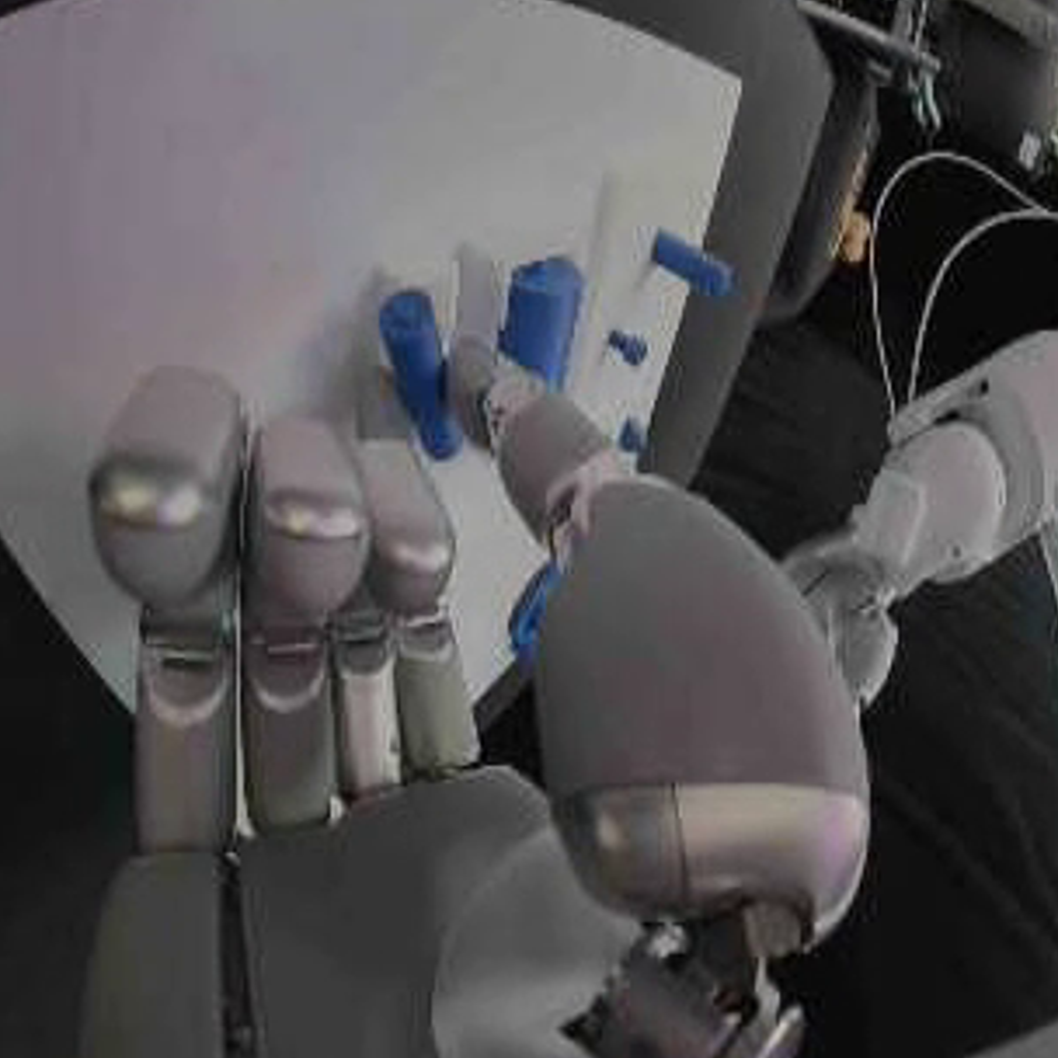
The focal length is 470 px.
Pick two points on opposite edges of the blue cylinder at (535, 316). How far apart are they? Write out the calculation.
True size: about 2.2 cm
Endpoints: (507, 311), (572, 324)
Size in pixels = sqrt((572 - 507)^2 + (324 - 311)^2) = 66 px
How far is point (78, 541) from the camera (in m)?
0.091
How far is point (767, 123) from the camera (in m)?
0.296
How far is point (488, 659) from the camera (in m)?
0.361
